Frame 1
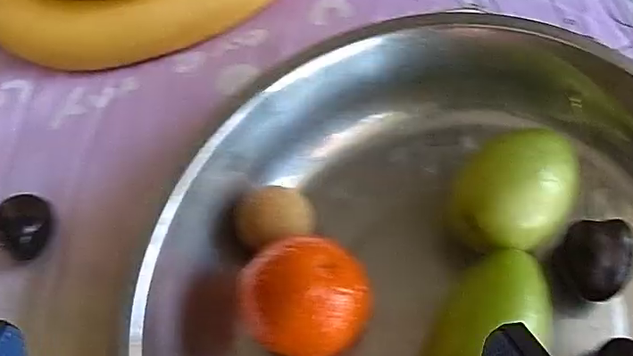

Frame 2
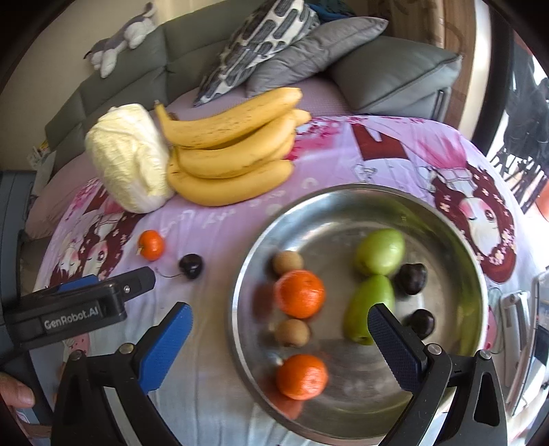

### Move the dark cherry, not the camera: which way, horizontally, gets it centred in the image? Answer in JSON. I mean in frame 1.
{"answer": "right"}

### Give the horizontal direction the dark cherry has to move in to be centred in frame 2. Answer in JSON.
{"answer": "right"}

